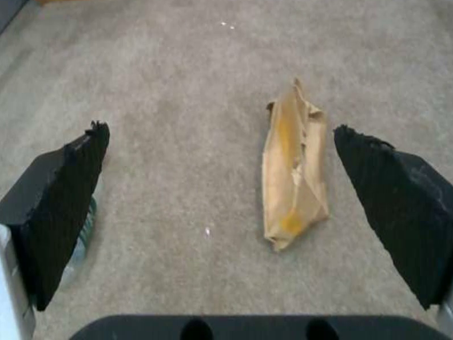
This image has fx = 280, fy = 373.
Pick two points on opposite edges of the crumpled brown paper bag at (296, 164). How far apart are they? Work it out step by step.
Physical span ≈ 8.7 cm
Edge pixels: (261, 165), (324, 164)
Span in the image = sqrt((324 - 261)^2 + (165 - 164)^2) = 63 px
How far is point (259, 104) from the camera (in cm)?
49.4
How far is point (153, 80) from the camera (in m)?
0.591
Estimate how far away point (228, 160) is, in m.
0.438
